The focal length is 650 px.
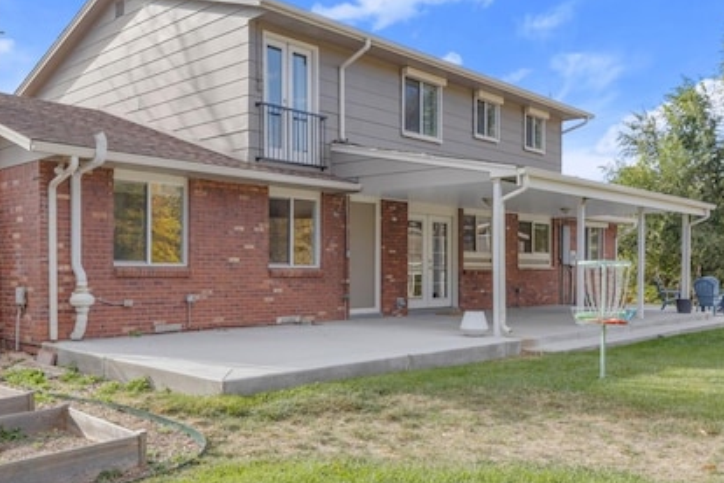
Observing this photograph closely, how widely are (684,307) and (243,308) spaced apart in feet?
33.1

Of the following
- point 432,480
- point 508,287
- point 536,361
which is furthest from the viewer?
point 508,287

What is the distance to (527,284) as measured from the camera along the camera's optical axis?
16445mm

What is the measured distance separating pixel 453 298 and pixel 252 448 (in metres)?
10.4

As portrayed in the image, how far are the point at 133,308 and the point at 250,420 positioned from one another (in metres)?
4.53

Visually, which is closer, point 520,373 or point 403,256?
point 520,373

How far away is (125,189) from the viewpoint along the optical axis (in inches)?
353

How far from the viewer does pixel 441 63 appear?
43.9 feet

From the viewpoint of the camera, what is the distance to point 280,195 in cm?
1091

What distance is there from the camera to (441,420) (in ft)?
16.9

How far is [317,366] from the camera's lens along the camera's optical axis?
6424 mm

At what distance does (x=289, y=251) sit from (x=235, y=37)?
3610 millimetres

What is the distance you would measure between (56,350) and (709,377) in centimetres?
750

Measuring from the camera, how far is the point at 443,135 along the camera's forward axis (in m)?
14.2

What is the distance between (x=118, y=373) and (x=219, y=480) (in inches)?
136

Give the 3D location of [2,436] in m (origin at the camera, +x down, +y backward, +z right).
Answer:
(1.34, -4.27, -2.47)

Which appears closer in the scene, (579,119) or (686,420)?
(686,420)

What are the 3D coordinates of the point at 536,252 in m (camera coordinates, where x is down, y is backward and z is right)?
(0.31, -16.89, 4.41)

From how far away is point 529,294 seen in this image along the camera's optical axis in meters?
16.5

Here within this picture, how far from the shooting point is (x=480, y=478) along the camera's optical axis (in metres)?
3.66

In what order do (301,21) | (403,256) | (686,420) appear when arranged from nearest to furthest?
(686,420) < (301,21) < (403,256)

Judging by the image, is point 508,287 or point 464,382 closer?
point 464,382

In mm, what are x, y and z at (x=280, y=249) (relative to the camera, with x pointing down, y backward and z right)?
(137, -10943, -1383)
